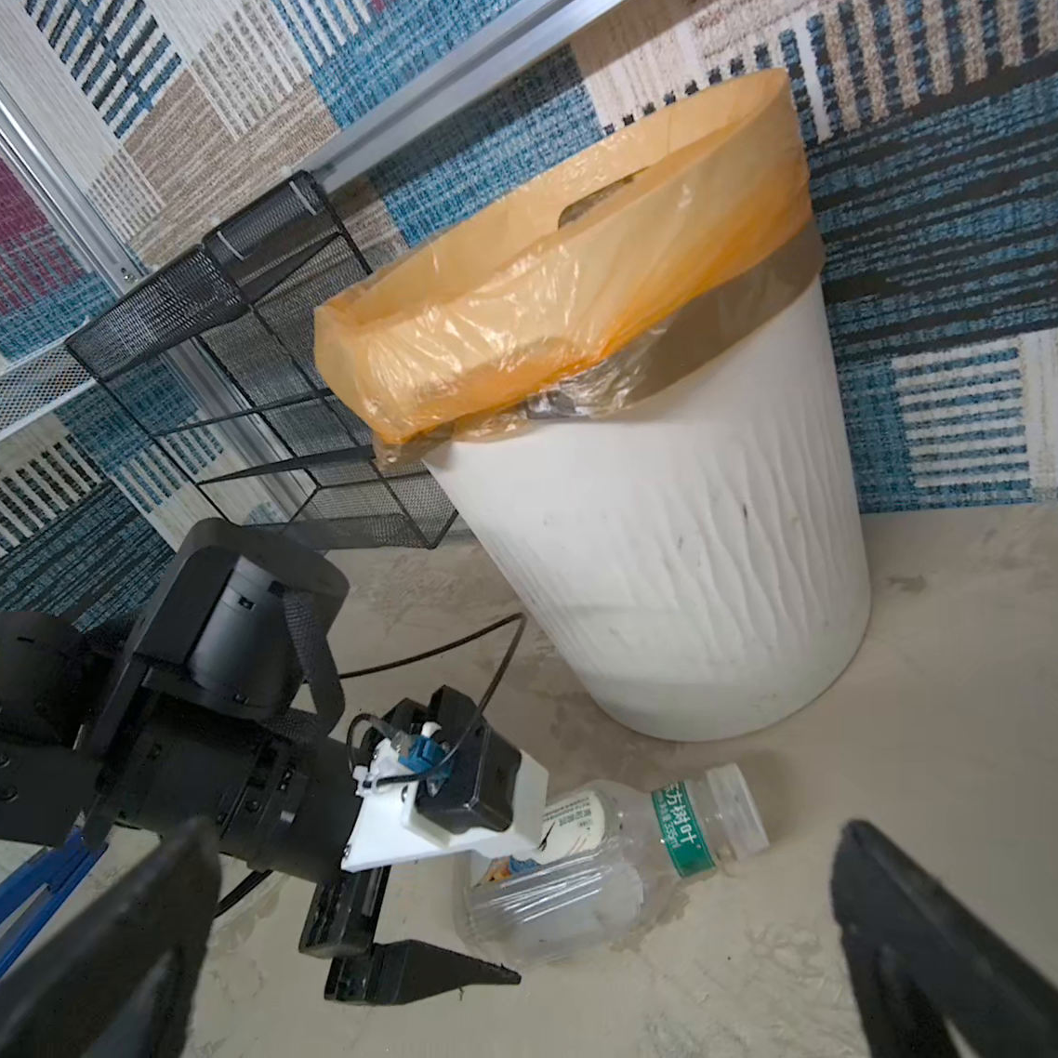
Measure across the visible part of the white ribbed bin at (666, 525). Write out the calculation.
Physical span ≈ 18.8 cm
Edge pixels: (533, 617), (852, 476)
Span in the image = √((852 − 533)² + (617 − 476)²) = 349 px
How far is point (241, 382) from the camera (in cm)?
79.9
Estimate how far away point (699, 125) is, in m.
0.359
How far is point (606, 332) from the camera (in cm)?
23.0
